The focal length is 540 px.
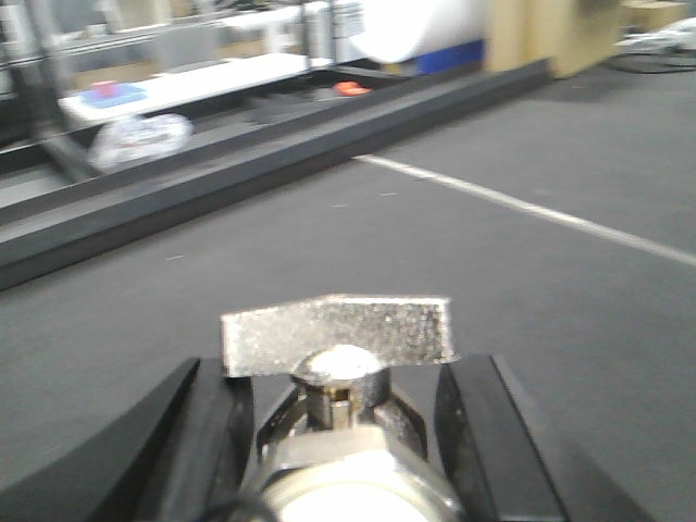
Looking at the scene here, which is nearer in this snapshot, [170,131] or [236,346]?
[236,346]

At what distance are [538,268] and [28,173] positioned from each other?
4.833 feet

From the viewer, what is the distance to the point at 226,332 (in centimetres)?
12.6

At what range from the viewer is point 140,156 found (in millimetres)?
1473

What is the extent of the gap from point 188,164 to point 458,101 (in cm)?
70.9

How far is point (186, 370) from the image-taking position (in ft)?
0.402

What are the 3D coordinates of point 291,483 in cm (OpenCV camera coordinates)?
(-0.8, 4.1, 9.0)

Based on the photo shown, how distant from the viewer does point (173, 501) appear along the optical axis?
0.278ft

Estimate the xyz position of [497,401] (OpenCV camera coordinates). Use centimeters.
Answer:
(3.1, 3.2, 10.3)

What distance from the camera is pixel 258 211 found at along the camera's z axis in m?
1.045

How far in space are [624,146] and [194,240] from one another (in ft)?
2.884

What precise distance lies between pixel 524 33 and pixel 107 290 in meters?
1.425

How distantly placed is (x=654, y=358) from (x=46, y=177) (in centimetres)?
152.4

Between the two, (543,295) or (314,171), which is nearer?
(543,295)

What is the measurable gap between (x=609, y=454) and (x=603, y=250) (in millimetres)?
371

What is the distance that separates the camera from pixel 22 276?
0.883 metres

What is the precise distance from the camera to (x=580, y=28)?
1.645 metres

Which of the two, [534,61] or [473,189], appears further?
[534,61]

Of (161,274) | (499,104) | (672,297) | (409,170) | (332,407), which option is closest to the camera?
(332,407)

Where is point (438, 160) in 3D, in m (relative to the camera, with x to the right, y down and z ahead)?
(0.222, -0.168, 1.172)

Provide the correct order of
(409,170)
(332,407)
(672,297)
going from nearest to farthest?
(332,407)
(672,297)
(409,170)

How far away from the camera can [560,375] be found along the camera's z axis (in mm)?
569

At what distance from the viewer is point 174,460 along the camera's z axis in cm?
9.6
